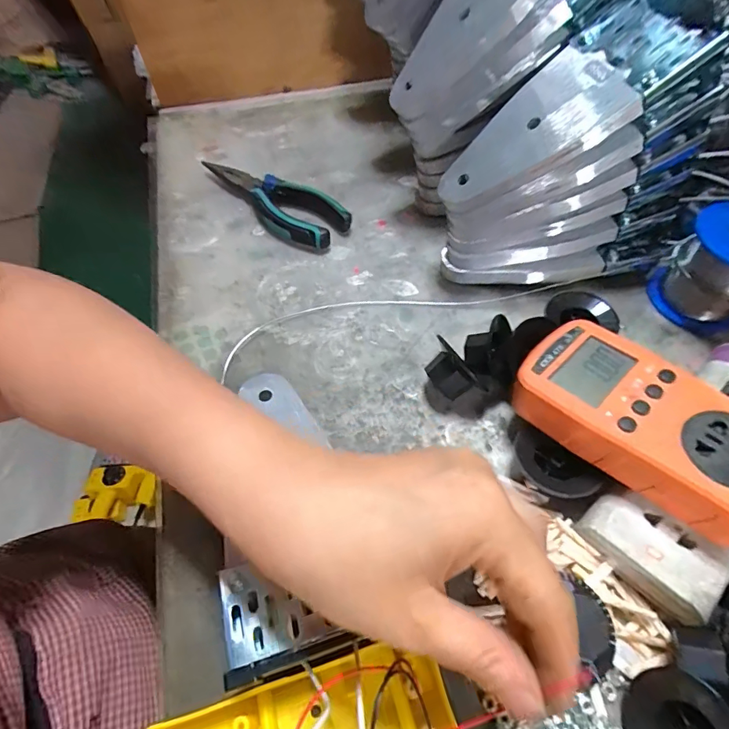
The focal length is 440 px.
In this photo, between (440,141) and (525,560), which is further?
(440,141)

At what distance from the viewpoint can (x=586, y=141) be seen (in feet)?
0.860

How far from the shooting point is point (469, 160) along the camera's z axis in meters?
0.298

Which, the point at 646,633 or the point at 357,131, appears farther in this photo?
the point at 357,131

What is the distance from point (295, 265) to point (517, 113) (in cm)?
19.1

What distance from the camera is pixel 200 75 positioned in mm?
549

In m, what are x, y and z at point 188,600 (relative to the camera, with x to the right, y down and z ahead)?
(-0.091, 0.122, 0.230)

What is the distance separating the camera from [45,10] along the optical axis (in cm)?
154.7

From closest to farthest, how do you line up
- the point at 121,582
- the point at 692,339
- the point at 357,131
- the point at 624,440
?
1. the point at 624,440
2. the point at 692,339
3. the point at 121,582
4. the point at 357,131

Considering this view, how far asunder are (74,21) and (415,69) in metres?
1.830

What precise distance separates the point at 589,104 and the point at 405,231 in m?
0.164

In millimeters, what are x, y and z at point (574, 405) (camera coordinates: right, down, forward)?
(110, 22, 233)

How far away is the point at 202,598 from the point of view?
9.08 inches

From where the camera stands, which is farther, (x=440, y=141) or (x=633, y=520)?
(x=440, y=141)

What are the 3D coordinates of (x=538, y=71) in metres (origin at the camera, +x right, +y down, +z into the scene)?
(0.115, -0.193, 0.292)

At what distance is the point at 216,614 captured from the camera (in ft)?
0.743

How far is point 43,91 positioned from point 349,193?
6.965 ft

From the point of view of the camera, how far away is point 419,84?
1.035 ft

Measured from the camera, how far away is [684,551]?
215mm

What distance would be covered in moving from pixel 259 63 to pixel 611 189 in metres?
0.448

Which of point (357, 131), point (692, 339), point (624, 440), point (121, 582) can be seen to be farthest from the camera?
point (357, 131)

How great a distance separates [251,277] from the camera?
35.8 centimetres

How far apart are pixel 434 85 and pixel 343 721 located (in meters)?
0.376
